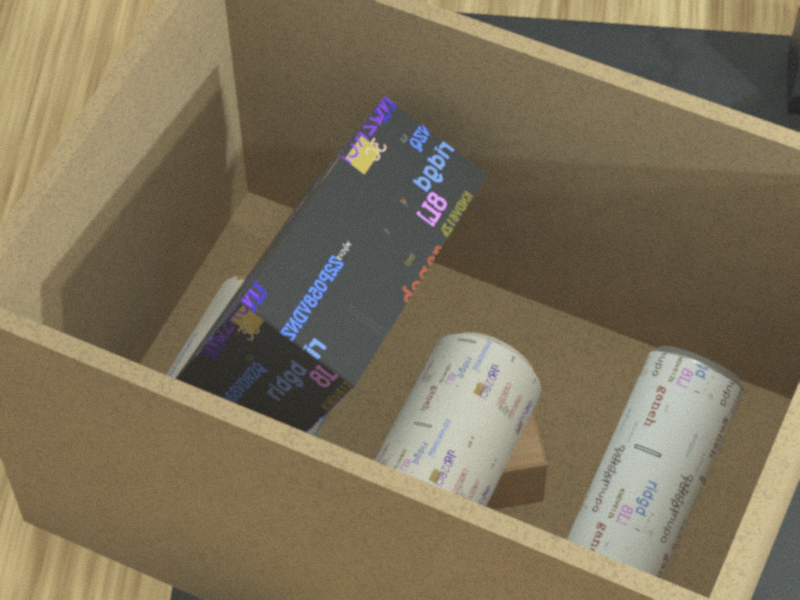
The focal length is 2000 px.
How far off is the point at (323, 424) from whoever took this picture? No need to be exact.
43 inches.
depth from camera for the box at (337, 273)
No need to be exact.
38 inches.
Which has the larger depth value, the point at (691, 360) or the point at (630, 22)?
The point at (630, 22).
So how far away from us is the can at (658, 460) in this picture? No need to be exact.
40 inches.
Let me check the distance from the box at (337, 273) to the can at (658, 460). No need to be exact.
7 inches.
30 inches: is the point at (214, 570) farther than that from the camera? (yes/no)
Yes.
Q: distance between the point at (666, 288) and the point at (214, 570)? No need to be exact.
12 inches.
